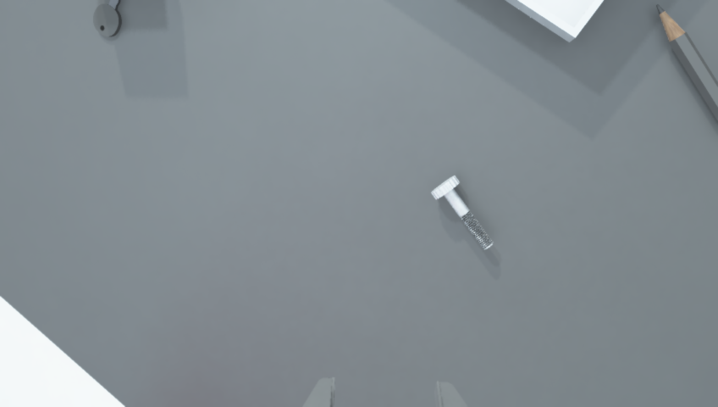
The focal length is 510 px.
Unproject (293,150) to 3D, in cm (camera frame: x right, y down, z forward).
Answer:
(-4.7, -3.8, 36.9)

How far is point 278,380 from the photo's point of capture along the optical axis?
0.415m

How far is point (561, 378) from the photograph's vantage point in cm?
35.0

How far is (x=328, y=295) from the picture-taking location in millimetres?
386

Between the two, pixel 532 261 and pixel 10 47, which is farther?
pixel 10 47

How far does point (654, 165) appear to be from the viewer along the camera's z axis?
307mm

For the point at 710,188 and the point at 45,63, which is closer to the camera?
the point at 710,188

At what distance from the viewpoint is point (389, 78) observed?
34.0 cm

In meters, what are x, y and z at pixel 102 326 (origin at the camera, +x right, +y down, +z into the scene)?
(-0.228, 0.109, 0.456)

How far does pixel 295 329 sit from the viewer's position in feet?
1.314

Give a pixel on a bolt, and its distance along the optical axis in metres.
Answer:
(462, 210), 0.331 metres

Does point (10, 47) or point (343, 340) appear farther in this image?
point (10, 47)

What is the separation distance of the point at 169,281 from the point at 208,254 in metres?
0.046

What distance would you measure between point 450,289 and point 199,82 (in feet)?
0.772

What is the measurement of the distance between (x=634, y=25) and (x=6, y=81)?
1.543 ft

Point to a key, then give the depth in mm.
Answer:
(107, 19), 385 mm

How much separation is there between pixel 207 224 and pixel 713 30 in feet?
1.163

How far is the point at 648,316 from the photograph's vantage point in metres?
0.326

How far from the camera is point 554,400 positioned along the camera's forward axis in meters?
0.355

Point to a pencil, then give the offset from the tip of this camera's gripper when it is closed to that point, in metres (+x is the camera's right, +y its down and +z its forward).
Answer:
[692, 61], offset (0.177, -0.120, 0.161)
